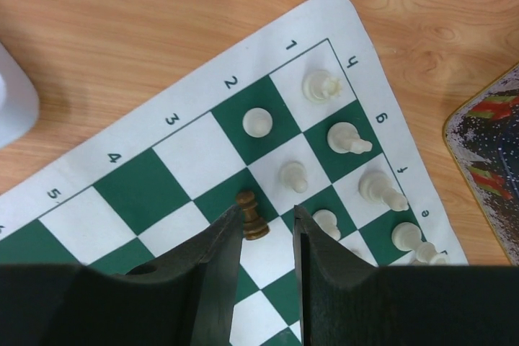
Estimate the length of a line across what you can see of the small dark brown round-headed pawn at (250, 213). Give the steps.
Real size ~ 2.9 cm
Edge pixels: (243, 191), (258, 237)
Size in pixels = sqrt((258 - 243)**2 + (237 - 191)**2) = 48 px
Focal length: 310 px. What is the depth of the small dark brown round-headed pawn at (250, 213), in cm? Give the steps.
Distance = focal length * real size / size in pixels = 310 * 2.9 / 48 = 18.7 cm
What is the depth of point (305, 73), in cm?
17.1
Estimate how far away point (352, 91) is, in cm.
17.7
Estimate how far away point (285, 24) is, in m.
0.162
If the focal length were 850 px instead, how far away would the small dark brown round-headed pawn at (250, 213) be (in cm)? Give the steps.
Distance = focal length * real size / size in pixels = 850 * 2.9 / 48 = 51.4 cm
